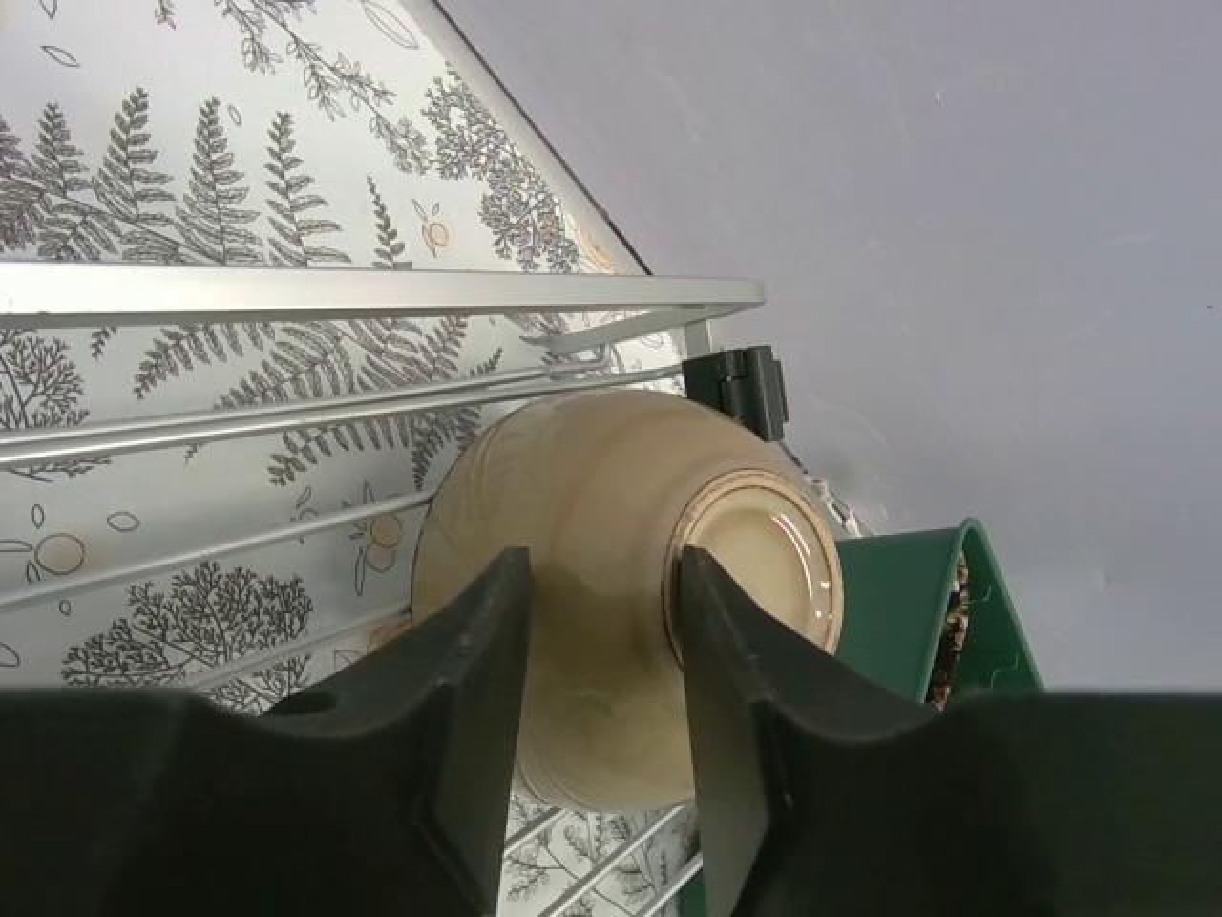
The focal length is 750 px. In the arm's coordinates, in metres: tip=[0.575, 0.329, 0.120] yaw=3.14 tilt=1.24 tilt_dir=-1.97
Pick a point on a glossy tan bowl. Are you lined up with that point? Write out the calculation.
Glossy tan bowl: at (613, 478)
Spot straight below the gripper: (604, 563)
Gap right in the picture ~ -0.003 m
Gap up in the picture ~ 0.017 m
Picture right, in the arm's axes = (cos(yaw), sin(yaw)) = (cos(3.14), sin(3.14)) = (-1.000, 0.002)
Picture up, in the arm's axes = (-sin(yaw), cos(yaw)) = (-0.002, -1.000)
Move = gap right * picture right + gap up * picture up = -0.003 * (-1.000, 0.002) + 0.017 * (-0.002, -1.000) = (0.003, -0.017) m
Goal = tip + move = (0.575, 0.329) + (0.003, -0.017) = (0.578, 0.312) m
Length of the move = sqrt(0.003**2 + (-0.017)**2) = 0.017 m
Lined up (within 0.02 m)? 0.017 < 0.02, so yes
